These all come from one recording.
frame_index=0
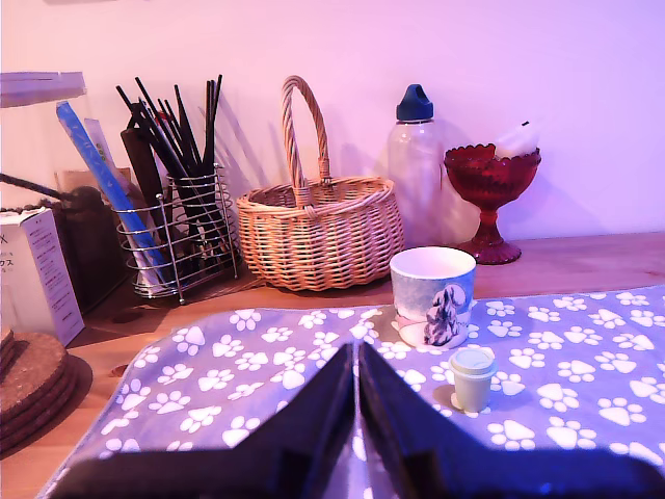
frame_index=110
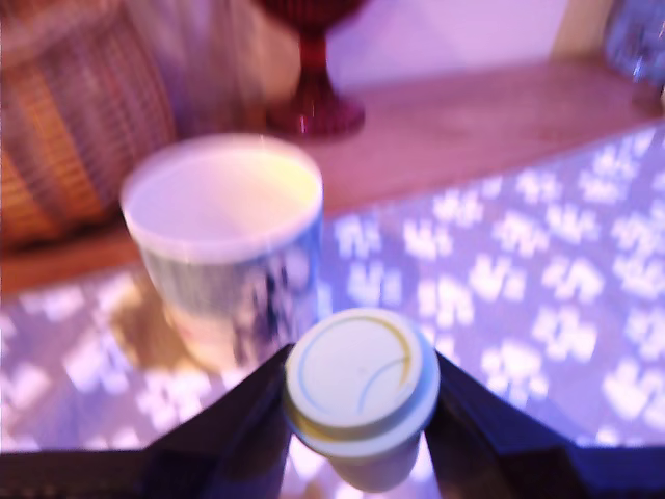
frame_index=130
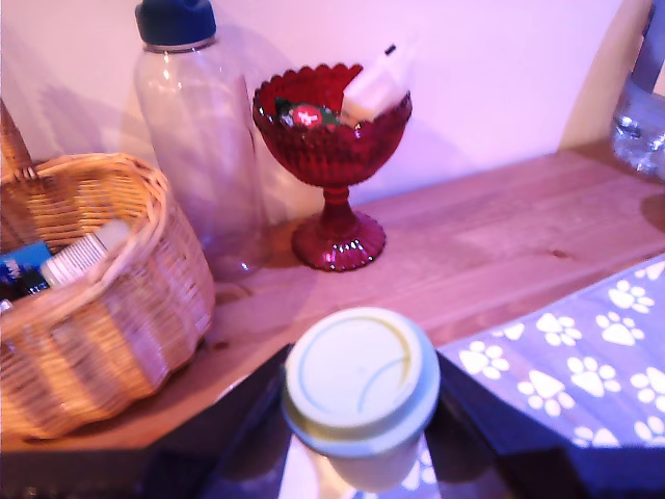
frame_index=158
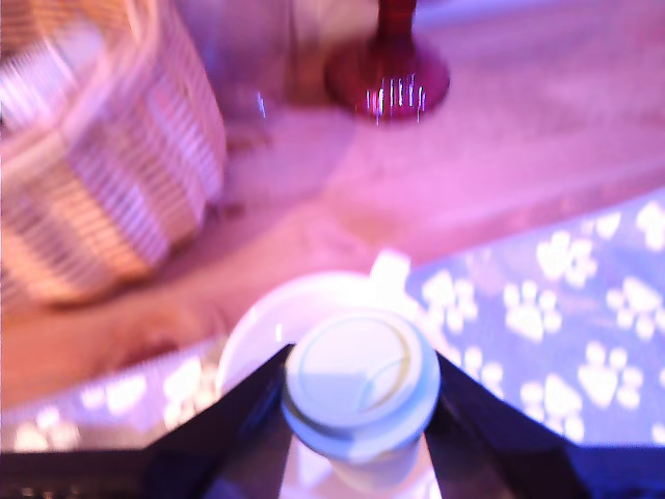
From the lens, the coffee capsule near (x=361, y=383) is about 10.1 cm away.
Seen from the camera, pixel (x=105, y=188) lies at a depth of 18.6 cm.
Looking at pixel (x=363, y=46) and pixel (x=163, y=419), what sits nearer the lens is pixel (x=163, y=419).
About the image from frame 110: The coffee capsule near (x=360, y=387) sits 9.8 cm from the camera.
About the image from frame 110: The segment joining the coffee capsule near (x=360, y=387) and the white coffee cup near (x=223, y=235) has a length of 16.7 cm.
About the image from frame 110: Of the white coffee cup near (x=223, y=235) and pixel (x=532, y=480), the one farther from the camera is the white coffee cup near (x=223, y=235).
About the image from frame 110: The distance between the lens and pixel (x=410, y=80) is 50.5 cm.
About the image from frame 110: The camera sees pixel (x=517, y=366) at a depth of 22.9 cm.
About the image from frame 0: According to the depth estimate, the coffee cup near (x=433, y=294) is 41.5 cm from the camera.
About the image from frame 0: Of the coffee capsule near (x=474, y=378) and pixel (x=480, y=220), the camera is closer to the coffee capsule near (x=474, y=378).
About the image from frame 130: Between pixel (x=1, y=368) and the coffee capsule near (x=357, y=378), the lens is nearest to the coffee capsule near (x=357, y=378).
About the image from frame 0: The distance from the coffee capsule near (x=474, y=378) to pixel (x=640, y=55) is 53.9 cm.
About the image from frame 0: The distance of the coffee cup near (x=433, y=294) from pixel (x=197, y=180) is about 37.3 cm.
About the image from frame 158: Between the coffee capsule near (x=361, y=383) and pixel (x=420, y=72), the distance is 28.1 cm.
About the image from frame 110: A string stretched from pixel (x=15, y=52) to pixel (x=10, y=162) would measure 5.6 cm.
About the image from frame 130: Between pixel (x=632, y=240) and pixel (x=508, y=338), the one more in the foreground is pixel (x=508, y=338).
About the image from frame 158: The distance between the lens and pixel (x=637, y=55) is 36.6 cm.
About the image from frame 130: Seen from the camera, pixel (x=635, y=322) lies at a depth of 36.3 cm.
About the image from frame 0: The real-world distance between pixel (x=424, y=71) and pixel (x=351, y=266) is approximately 30.0 cm.
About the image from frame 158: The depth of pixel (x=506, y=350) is 24.7 cm.
